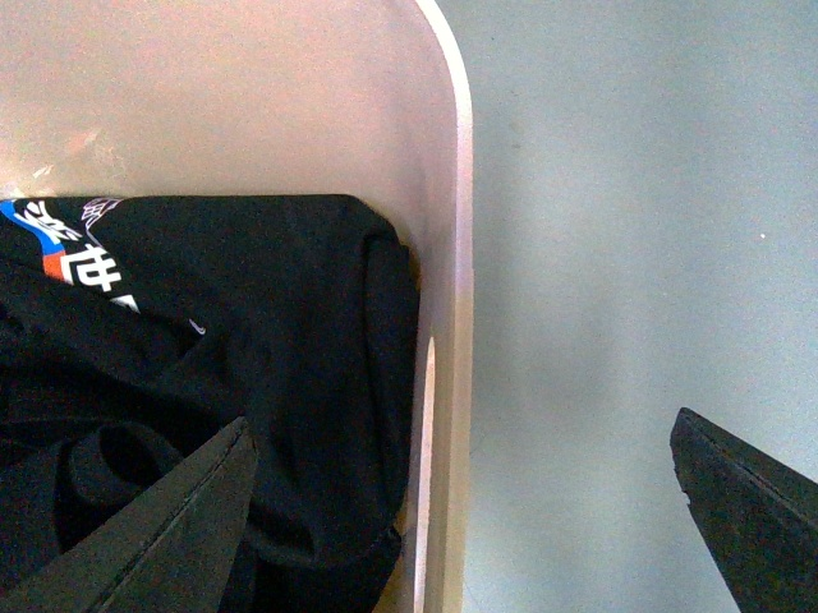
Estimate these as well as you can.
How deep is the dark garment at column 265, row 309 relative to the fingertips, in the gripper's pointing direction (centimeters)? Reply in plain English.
Along where the gripper points, the separation between its tips and the dark garment at column 265, row 309 is 11.6 cm.
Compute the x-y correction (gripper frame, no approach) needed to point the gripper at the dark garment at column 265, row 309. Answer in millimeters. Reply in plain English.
In the gripper's own frame, pointing the fingers straight at the dark garment at column 265, row 309 calls for a shift of 71 mm to the left and 40 mm down.
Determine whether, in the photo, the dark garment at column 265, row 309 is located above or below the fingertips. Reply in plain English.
In the photo, the dark garment at column 265, row 309 is above the fingertips.
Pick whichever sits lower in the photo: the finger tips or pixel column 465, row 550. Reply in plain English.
In the photo, pixel column 465, row 550 appears lower than the finger tips.
